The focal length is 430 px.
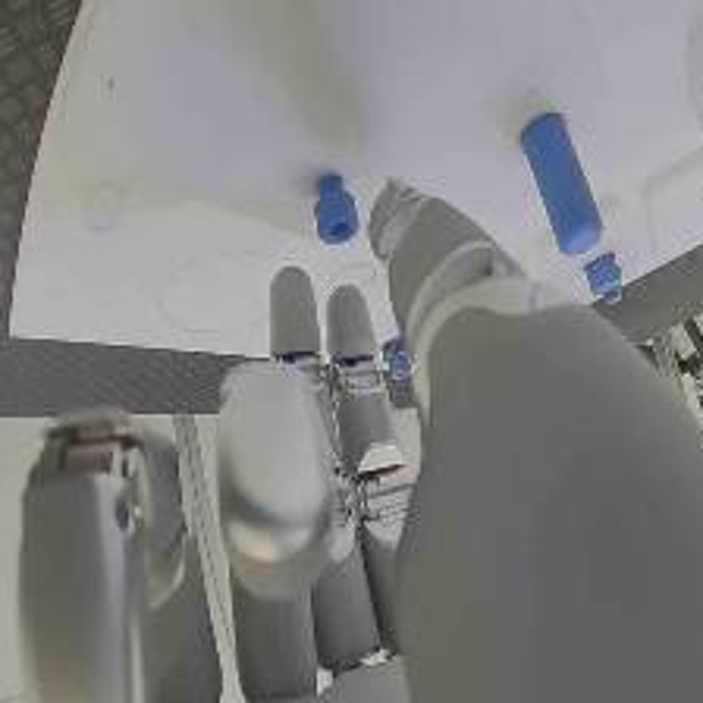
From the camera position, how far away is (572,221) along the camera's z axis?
11.9cm

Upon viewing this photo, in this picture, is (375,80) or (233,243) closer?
(375,80)

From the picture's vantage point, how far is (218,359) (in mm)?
273

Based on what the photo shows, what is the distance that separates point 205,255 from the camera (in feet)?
0.579

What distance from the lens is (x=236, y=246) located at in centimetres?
17.6

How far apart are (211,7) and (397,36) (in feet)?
0.162

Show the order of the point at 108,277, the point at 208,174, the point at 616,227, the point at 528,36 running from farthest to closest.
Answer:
the point at 616,227 > the point at 108,277 > the point at 208,174 > the point at 528,36

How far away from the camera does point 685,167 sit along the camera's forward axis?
0.171m

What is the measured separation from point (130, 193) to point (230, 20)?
63 millimetres

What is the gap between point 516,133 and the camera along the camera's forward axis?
14.6 cm

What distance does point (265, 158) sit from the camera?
138 mm

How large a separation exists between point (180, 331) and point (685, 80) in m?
0.260

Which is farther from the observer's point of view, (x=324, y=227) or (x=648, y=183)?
(x=648, y=183)

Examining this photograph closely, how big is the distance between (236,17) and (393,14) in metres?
0.040

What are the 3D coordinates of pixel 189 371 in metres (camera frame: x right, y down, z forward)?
(-0.108, 0.009, 0.277)

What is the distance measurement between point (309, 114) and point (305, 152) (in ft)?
0.044

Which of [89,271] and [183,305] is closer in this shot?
[89,271]

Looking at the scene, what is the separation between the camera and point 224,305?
0.709ft

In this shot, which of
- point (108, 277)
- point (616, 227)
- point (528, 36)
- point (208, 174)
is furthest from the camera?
point (616, 227)

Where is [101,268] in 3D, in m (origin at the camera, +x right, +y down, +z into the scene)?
(-0.105, -0.028, 0.164)

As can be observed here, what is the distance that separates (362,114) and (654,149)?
0.143 metres

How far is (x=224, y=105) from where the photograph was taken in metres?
0.117

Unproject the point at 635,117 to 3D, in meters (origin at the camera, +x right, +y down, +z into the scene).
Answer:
(0.115, -0.084, 0.142)
